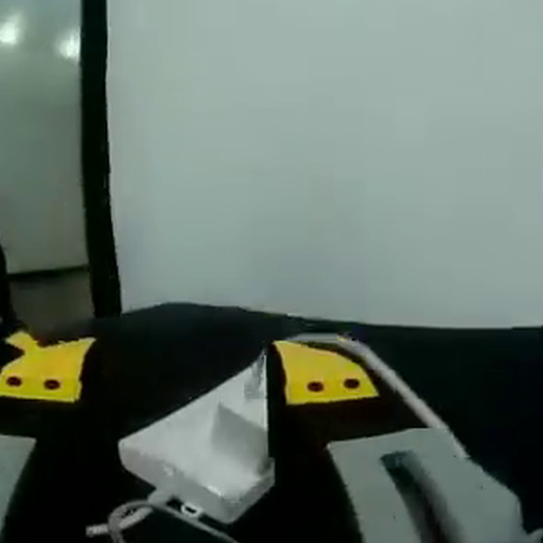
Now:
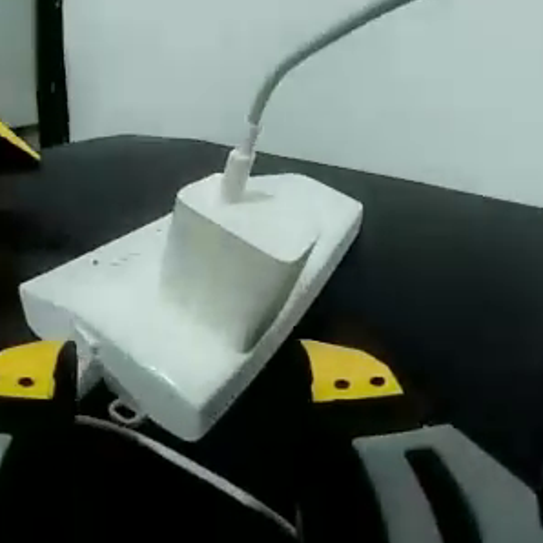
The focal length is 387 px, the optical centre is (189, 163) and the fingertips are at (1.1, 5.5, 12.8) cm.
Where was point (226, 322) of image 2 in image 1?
[251, 461]
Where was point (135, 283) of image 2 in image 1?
[195, 439]
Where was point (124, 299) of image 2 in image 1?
[189, 450]
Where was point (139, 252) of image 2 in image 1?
[197, 421]
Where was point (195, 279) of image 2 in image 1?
[231, 440]
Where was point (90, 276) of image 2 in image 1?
[163, 436]
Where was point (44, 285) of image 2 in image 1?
[136, 441]
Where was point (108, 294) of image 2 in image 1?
[177, 446]
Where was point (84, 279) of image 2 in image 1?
[160, 438]
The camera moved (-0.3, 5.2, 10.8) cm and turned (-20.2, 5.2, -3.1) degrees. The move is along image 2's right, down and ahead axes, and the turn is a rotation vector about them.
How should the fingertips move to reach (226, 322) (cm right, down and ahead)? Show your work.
In image 1: (251, 461)
Lens distortion: too large to triangulate
Depth by eye ≈ 12.9 cm
Right of the camera ≈ 1.3 cm
Down from the camera ≈ 5.7 cm
Offset = (right, down, depth) - fingertips = (1.3, 5.7, 12.9) - (1.1, 5.5, 12.8) = (0.2, 0.2, 0.1) cm
Is that point where the fingertips would close? yes
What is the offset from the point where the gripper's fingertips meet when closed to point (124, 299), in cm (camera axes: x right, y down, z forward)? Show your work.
In image 1: (189, 450)
Lens distortion: large, but it mostly cancels out here
Corrected for the turn = (189, 450) rotated by (20.2, -5.2, 3.1) degrees = (147, 276)
Parallax in x = 147 - 124 = 23 px
Pixels from centre = 147 - 189 = -42 px
Depth = (focal length * move right - pixels from centre * move ahead) / parallax = (387 * (-0.3) - (-42) * 10.8) / 23 = (-116.1 - (-453.6)) / 23 = 337.5 / 23 = 14.7 cm
Right of the camera ≈ -2.6 cm
Down from the camera ≈ 5.5 cm
Offset = (right, down, depth) - fingertips = (-2.6, 5.5, 14.7) - (1.1, 5.5, 12.8) = (-3.7, 0.0, 1.9) cm
Is that point where the fingertips would close? no
